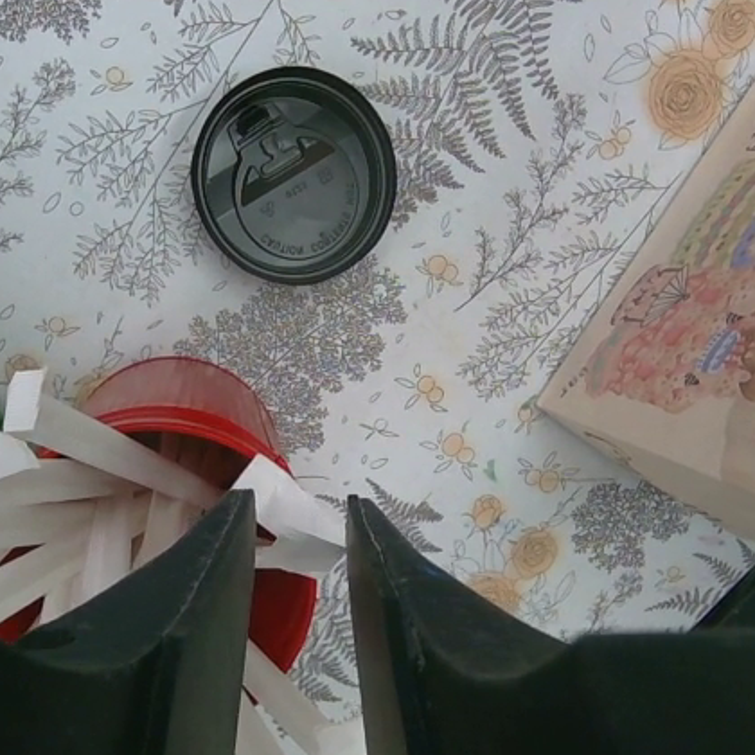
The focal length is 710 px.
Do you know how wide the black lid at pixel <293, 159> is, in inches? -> 3.6 inches
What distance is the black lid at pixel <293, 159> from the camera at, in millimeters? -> 320 millimeters
